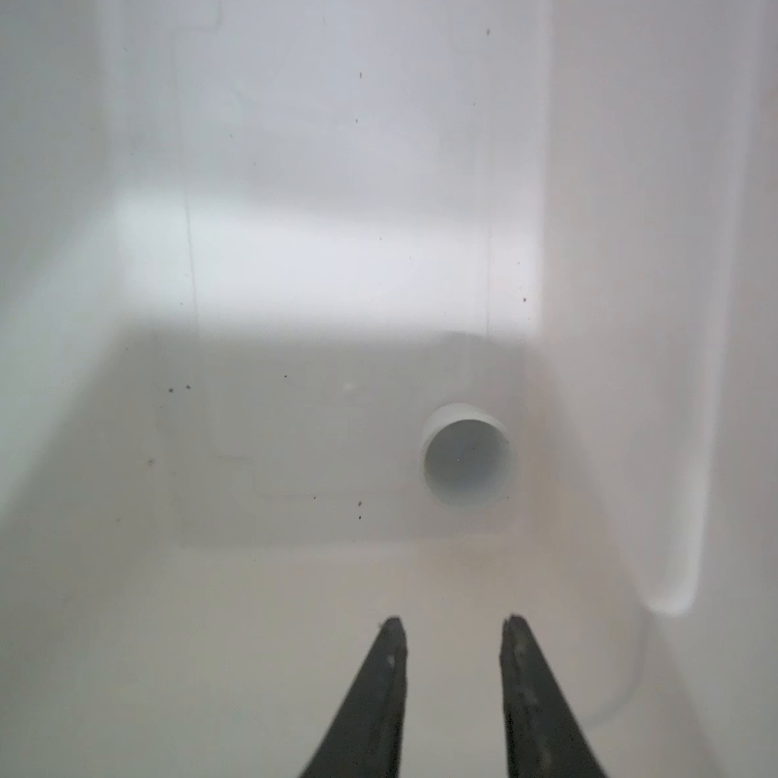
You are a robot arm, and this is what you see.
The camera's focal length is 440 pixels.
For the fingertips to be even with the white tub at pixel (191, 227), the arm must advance 15.0cm.
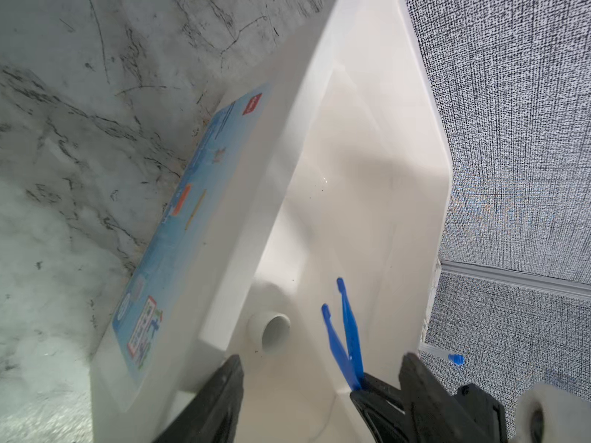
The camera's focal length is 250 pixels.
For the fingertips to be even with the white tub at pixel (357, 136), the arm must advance 22.2cm.
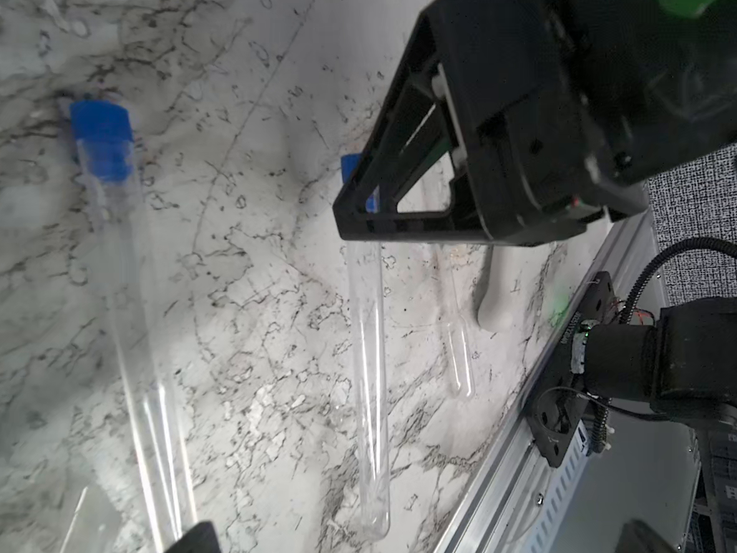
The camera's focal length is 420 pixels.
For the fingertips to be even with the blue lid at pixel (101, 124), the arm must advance 7.8cm.
